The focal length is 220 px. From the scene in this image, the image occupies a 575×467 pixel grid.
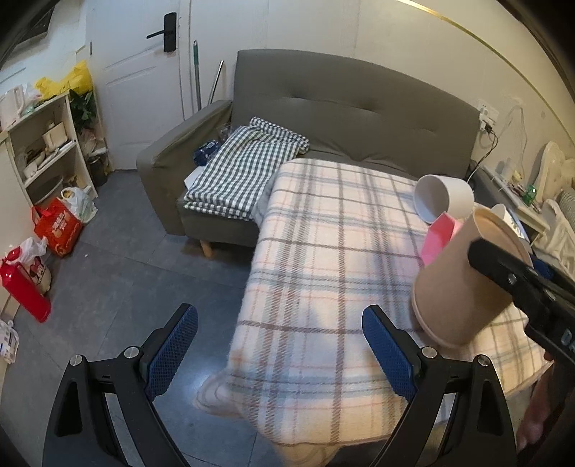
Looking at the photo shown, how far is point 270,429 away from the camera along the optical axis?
0.359ft

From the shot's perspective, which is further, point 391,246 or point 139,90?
point 139,90

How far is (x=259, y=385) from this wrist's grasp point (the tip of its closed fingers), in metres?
0.064

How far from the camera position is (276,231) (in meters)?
0.235

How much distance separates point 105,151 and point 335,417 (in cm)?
192.3

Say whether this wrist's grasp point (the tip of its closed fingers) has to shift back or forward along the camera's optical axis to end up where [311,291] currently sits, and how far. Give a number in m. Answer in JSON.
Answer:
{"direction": "forward", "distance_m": 0.058}

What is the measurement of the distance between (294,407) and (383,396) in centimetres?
6.9

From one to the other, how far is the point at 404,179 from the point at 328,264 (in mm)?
285

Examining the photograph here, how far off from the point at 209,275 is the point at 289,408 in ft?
2.394

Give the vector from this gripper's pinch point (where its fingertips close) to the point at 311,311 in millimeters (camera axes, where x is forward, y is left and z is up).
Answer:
(44, -26, -19)

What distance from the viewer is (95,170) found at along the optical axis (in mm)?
1155

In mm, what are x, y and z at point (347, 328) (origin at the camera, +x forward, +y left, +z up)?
(165, -56, -67)

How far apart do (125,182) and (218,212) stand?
118.4cm

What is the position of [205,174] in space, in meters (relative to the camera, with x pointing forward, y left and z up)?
(0.627, 0.225, 0.218)

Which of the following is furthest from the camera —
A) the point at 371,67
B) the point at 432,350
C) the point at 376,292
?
the point at 371,67

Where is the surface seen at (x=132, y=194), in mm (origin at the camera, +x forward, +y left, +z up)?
(1146, 926, 328)

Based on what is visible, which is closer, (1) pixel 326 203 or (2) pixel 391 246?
(2) pixel 391 246

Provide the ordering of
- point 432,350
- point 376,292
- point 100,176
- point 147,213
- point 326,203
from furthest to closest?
1. point 100,176
2. point 147,213
3. point 326,203
4. point 376,292
5. point 432,350

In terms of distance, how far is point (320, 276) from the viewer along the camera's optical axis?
200 millimetres

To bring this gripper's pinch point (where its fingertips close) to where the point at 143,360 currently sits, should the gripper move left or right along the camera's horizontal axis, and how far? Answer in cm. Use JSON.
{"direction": "left", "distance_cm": 4.9}

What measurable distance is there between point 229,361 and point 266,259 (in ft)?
0.328

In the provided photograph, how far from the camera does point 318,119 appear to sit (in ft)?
2.641

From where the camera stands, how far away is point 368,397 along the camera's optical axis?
0.411 feet

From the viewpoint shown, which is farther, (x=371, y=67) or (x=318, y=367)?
(x=371, y=67)

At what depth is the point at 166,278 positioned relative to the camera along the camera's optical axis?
0.775 meters

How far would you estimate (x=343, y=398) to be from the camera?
4.97 inches

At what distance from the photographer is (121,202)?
1093 millimetres
